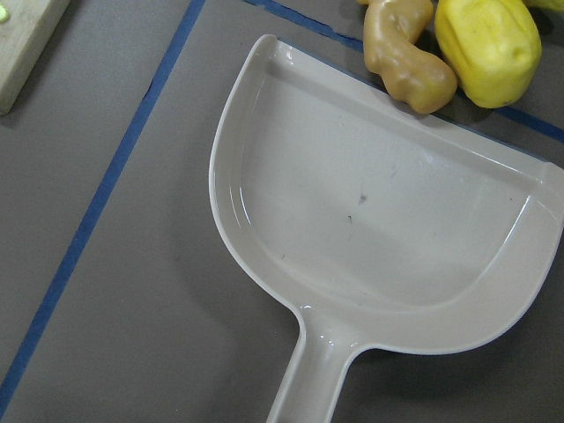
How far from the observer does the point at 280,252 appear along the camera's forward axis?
0.284 metres

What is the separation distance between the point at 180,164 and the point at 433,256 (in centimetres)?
18.9

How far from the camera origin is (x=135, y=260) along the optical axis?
11.11 inches

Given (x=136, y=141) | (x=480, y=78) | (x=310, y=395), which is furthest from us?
(x=136, y=141)

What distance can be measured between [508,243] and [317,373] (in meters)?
0.164

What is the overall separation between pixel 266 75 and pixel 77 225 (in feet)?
0.555

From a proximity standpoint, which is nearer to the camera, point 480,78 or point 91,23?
point 480,78

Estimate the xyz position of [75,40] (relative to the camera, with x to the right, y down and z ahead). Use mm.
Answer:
(-151, -126, 298)

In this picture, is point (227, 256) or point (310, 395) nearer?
point (310, 395)

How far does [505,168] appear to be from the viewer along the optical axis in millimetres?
293

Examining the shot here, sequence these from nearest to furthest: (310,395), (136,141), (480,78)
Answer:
1. (310,395)
2. (480,78)
3. (136,141)

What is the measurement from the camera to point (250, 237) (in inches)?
11.17

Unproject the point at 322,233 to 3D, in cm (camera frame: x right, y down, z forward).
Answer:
(2.8, 1.3, 28.7)

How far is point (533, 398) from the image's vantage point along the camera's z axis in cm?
28.0

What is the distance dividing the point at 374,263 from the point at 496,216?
9.5 cm

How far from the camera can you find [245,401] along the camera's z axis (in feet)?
0.900

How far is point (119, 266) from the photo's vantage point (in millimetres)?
281

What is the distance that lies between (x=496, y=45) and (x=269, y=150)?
161mm

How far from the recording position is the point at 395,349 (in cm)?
24.4

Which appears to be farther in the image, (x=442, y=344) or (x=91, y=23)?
(x=91, y=23)

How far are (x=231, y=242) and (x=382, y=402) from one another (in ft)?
0.491

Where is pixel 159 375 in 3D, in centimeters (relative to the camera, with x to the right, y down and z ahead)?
(-8.2, 10.9, 27.4)

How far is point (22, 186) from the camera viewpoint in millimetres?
285
